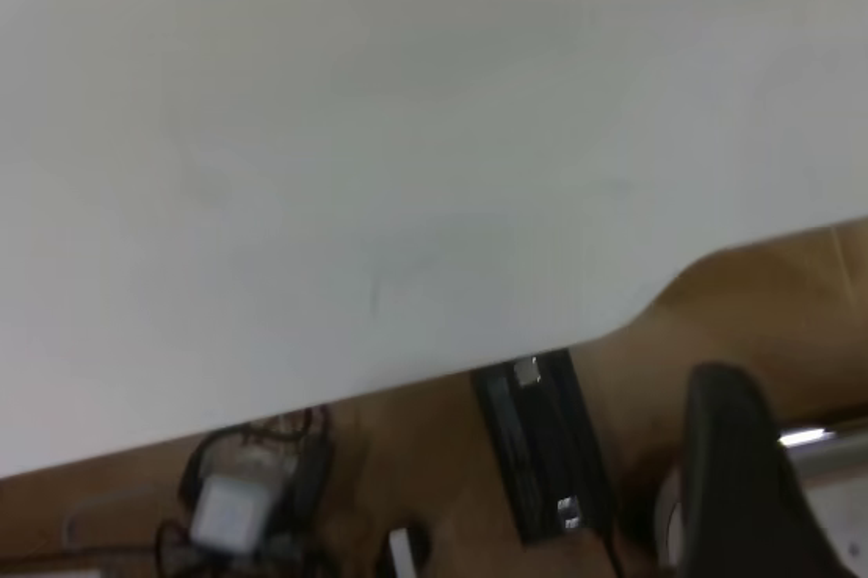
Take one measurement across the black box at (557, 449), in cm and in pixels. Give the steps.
True span ~ 12.9 cm
Edges: (500, 467), (596, 437)
Apparent span = sqrt((596 - 500)**2 + (467 - 437)**2) = 101 px
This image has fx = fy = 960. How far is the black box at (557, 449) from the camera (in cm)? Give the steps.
Distance from the camera = focal length * true span / apparent span = 960 * 12.9 / 101 = 122.6 cm
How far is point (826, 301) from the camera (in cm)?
128.1
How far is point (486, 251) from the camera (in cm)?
40.3
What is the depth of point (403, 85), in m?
0.412
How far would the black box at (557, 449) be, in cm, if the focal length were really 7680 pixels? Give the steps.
Distance from the camera = focal length * true span / apparent span = 7680 * 12.9 / 101 = 980.9 cm
